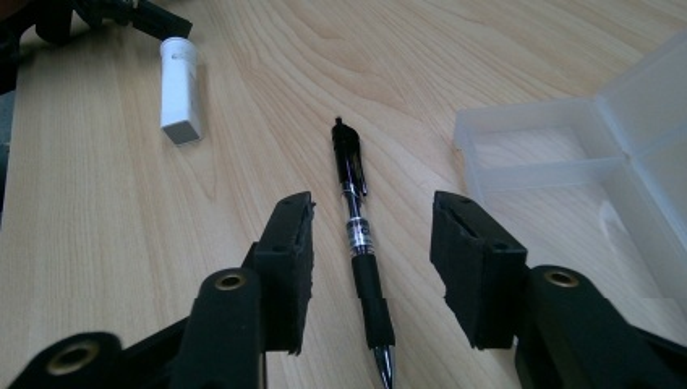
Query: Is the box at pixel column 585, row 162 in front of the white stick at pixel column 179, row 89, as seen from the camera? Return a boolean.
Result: True
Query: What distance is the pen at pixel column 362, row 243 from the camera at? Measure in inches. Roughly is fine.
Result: About 7 inches
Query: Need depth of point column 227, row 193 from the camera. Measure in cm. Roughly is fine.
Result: About 21 centimeters
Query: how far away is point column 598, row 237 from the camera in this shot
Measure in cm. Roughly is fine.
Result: About 16 centimeters
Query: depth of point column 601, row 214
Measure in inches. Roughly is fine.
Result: About 7 inches
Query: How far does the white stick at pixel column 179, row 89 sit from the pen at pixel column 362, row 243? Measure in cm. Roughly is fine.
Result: About 16 centimeters
